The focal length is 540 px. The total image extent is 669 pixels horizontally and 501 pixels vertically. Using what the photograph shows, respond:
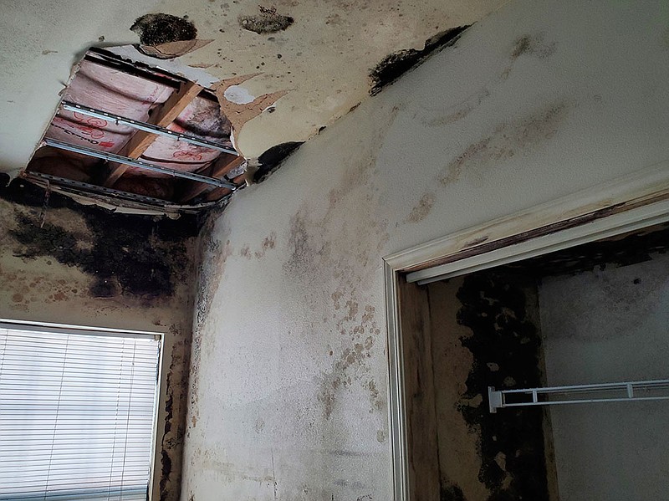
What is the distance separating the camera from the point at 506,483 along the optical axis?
6.54 ft

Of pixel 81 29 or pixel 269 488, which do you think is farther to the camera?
pixel 269 488

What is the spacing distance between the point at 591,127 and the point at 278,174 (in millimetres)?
1654

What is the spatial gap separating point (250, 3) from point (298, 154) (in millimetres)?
931

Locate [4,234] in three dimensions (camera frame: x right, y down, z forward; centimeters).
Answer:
(-174, -8, 286)

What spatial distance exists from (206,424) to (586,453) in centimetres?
184

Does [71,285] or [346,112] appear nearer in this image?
[346,112]

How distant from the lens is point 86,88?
233cm

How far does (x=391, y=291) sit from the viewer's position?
1839 millimetres

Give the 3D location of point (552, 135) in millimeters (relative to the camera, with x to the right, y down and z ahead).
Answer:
(575, -303, 1433)

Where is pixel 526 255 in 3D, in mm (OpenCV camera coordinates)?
(562, 15, 1590)

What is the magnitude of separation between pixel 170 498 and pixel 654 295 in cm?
263

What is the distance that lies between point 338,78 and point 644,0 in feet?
3.45

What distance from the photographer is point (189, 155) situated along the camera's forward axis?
3.01 metres

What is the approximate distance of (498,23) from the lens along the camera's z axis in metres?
1.67

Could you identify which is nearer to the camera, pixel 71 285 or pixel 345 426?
pixel 345 426

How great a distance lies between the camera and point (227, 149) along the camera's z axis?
271 centimetres

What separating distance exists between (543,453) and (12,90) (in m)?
2.56

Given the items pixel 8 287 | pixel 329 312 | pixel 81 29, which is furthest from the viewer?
pixel 8 287

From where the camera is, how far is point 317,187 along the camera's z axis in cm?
238

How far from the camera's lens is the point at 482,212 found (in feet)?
5.17

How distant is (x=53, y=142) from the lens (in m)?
2.57

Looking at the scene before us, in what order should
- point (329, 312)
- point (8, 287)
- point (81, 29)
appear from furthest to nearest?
1. point (8, 287)
2. point (329, 312)
3. point (81, 29)
